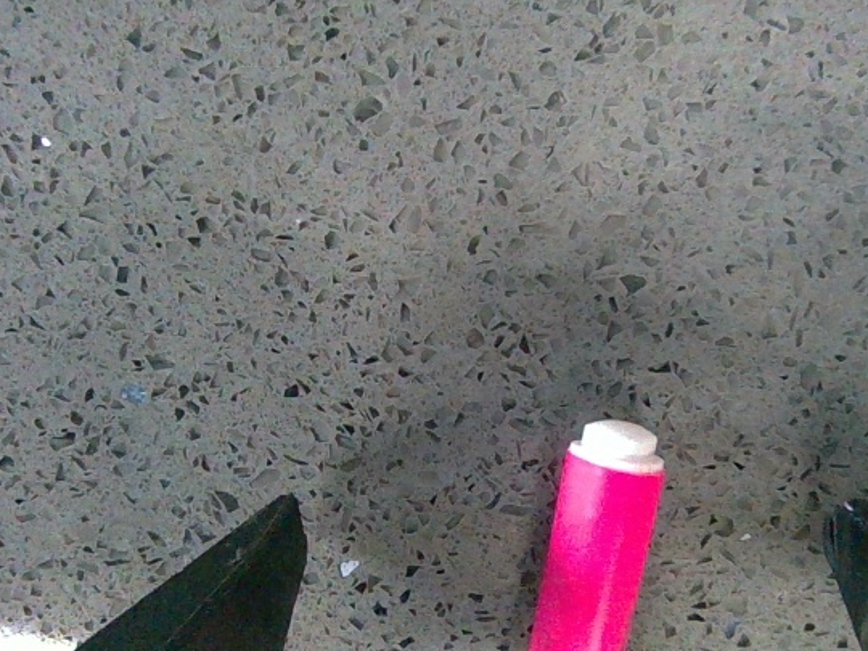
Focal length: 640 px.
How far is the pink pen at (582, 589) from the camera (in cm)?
10.1
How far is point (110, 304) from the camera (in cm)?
10.8
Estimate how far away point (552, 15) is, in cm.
10.3
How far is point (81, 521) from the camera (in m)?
0.110
